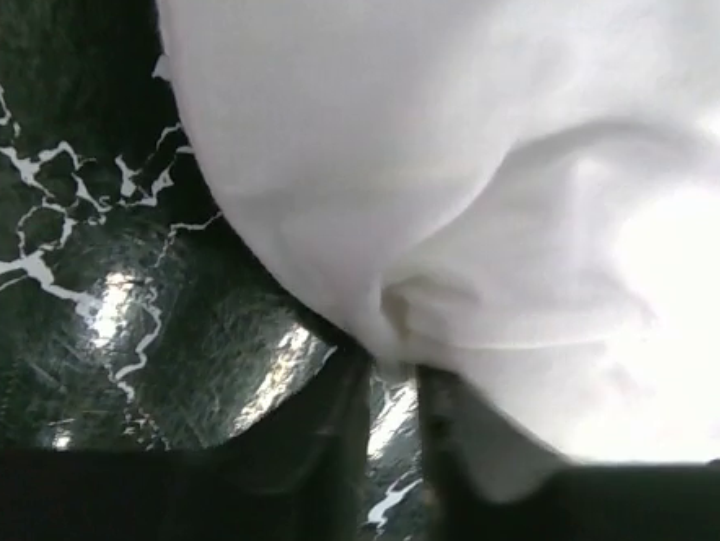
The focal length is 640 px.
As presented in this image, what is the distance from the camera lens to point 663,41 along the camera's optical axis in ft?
0.387

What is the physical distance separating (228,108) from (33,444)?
3.53 inches

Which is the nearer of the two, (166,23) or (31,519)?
(31,519)

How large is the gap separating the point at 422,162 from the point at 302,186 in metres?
0.022

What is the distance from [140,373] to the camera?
0.137 meters

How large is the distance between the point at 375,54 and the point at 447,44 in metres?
0.012

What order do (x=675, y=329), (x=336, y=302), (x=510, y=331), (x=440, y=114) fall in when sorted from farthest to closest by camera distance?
(x=675, y=329) → (x=510, y=331) → (x=336, y=302) → (x=440, y=114)

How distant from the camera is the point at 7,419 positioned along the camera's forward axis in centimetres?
13.3

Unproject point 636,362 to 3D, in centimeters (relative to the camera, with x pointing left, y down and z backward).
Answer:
(-8.1, 2.7, -18.1)

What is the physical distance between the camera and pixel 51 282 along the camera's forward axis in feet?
0.375

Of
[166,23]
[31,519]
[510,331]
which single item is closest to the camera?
[31,519]

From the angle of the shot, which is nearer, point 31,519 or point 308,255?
point 31,519

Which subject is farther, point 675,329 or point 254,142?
point 675,329

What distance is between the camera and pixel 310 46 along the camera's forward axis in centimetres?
9.8

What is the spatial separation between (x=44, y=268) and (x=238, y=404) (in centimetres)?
5.8

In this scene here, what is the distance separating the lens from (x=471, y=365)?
0.154 meters

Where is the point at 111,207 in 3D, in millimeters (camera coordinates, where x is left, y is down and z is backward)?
(41, -10, -108)

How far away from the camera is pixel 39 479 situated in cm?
3.4

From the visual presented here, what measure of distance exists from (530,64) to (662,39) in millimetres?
29

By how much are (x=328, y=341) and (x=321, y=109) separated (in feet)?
0.196

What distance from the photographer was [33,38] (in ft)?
0.287

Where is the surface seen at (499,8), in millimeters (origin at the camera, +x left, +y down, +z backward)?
(-23, -43, -102)

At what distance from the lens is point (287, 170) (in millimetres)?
111
